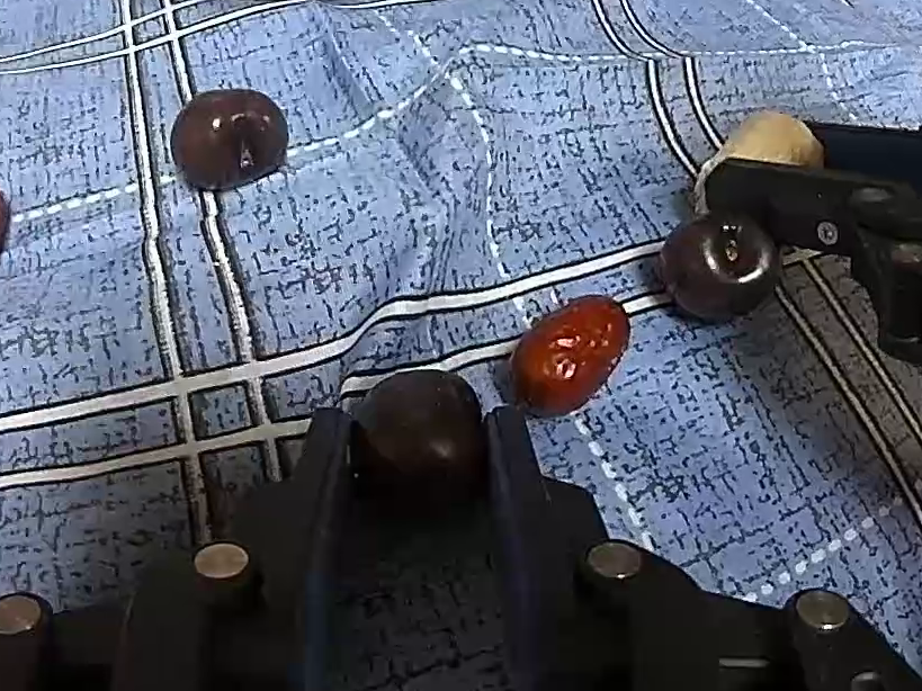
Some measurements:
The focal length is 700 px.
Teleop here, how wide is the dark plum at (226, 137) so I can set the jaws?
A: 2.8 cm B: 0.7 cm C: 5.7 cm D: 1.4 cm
A

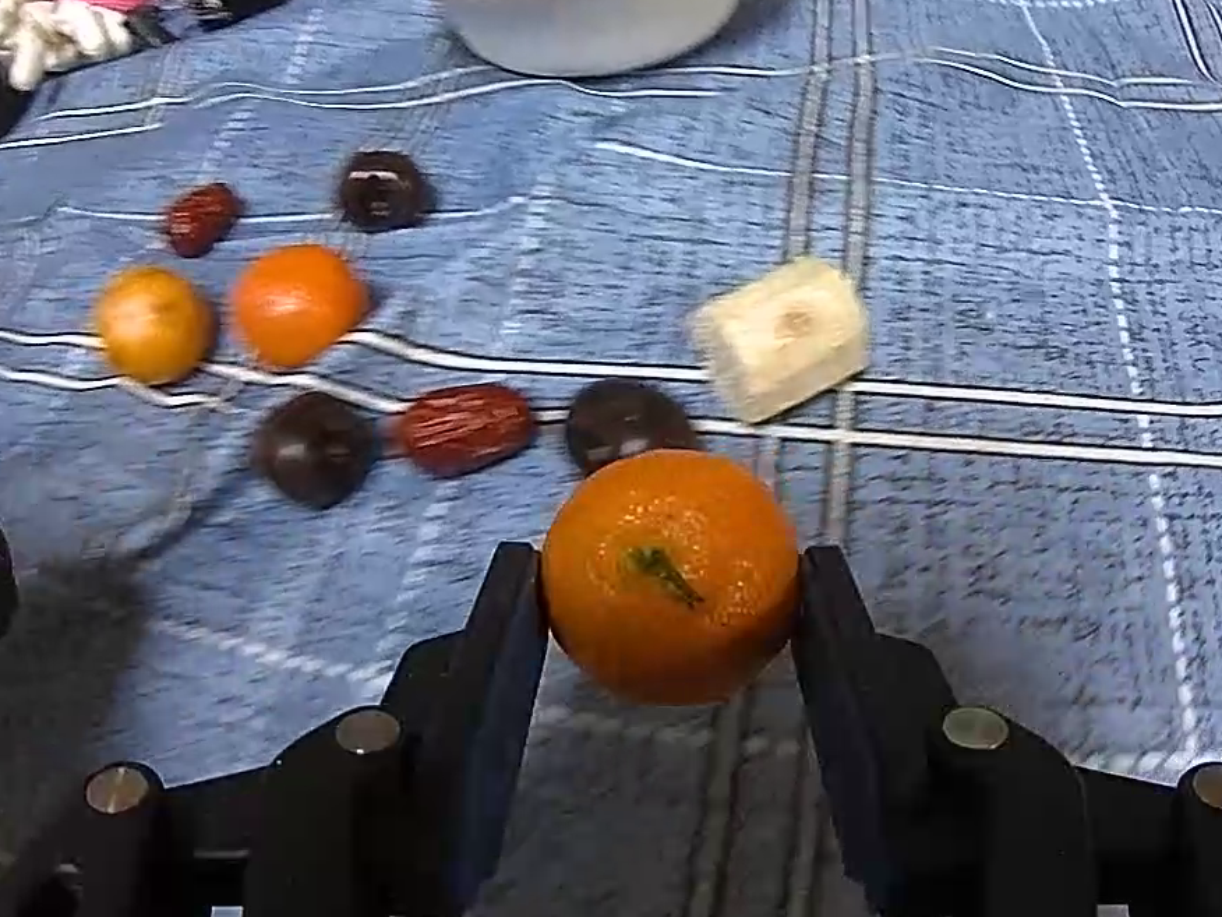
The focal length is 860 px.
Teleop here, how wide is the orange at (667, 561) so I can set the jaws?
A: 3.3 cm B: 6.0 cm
A

